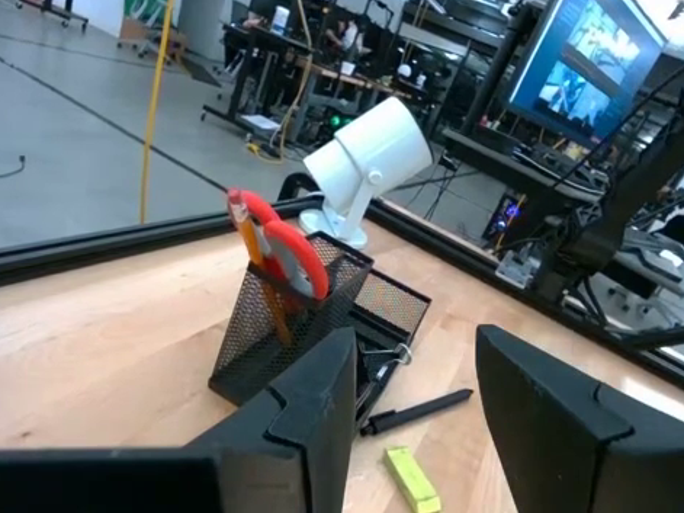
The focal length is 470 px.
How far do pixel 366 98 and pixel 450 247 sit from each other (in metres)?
3.743

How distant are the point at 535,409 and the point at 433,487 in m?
0.271

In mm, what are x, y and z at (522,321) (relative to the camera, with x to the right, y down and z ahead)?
(247, 90, 630)

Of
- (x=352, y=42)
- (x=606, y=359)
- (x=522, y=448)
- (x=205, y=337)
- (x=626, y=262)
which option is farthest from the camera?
(x=352, y=42)

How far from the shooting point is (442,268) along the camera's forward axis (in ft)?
2.311

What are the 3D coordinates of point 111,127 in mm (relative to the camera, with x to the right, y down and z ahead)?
(-1508, -847, 3156)

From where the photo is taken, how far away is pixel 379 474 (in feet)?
0.994

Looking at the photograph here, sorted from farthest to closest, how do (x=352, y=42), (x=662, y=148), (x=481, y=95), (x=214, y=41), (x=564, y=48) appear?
(x=214, y=41)
(x=352, y=42)
(x=481, y=95)
(x=564, y=48)
(x=662, y=148)

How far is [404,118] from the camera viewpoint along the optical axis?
575mm

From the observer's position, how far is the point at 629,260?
1019 mm

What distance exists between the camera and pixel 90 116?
317.4cm

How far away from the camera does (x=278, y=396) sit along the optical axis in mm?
72

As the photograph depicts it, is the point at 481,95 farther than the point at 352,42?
No

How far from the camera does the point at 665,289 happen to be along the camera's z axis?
985 millimetres

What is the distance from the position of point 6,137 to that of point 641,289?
2.858 metres

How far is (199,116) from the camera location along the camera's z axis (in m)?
4.069

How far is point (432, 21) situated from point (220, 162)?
241.6 cm

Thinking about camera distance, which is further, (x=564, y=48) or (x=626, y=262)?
(x=564, y=48)

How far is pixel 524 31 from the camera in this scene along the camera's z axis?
4.069 ft

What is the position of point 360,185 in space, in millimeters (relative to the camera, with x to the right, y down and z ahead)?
(25, -90, 593)

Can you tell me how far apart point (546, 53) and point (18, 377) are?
130.1cm

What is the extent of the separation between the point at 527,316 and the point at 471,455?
0.356 metres

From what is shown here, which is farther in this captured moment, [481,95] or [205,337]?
[481,95]
